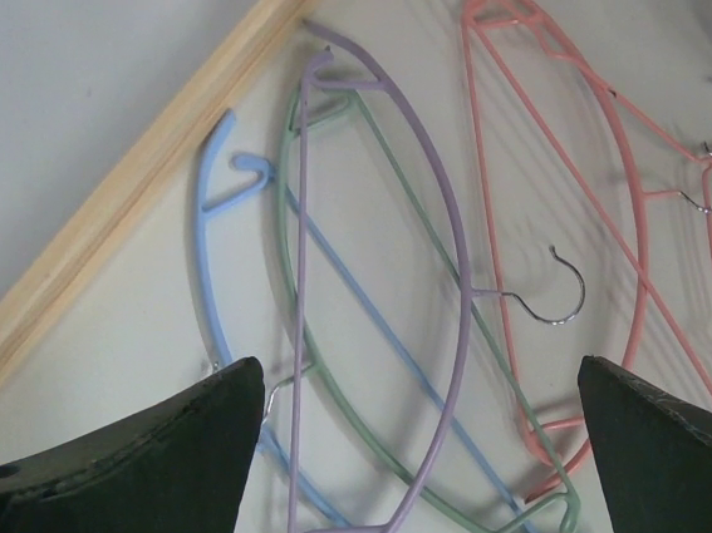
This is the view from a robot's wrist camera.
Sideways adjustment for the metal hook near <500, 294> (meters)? 0.056m right.
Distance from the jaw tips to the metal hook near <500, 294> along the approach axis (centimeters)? 17.7cm.
